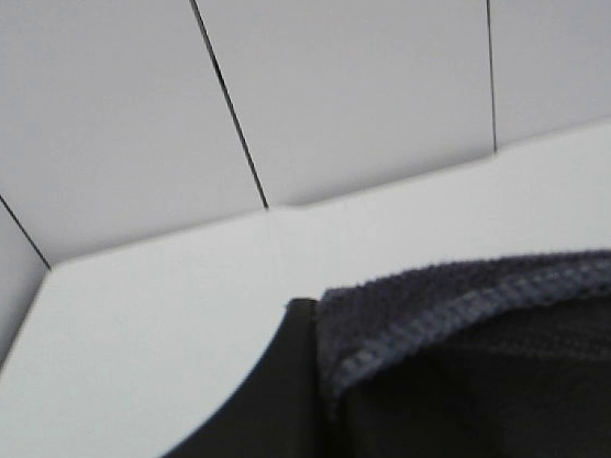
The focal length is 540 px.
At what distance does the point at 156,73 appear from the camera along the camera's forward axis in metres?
0.704

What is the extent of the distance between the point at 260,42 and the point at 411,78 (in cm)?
22.4

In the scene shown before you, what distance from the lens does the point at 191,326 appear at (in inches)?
27.96

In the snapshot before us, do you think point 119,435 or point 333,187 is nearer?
point 119,435

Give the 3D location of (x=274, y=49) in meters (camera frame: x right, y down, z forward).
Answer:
(-0.042, -0.238, 0.709)

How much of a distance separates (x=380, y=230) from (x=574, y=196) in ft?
0.888

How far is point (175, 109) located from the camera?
2.428ft

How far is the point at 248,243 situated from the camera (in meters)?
0.822

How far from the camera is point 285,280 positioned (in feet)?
2.437

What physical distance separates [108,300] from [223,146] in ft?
0.897

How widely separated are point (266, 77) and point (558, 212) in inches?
17.19

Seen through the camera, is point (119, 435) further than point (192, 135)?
No

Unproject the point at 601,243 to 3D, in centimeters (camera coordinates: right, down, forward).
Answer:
(36.6, 1.7, 66.8)

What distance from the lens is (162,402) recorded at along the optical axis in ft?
2.068

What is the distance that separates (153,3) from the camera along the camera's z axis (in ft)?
2.136

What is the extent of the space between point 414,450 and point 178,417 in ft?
1.942

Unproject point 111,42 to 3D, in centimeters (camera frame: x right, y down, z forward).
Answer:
(-24.1, -23.3, 67.3)

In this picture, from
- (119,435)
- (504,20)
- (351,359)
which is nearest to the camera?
(351,359)

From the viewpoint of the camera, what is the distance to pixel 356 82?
75.7 centimetres

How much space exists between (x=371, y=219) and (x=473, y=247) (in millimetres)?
160

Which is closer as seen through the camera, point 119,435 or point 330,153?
point 119,435

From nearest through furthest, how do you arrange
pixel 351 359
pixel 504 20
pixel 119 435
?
pixel 351 359 → pixel 119 435 → pixel 504 20

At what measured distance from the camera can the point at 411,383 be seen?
84 mm
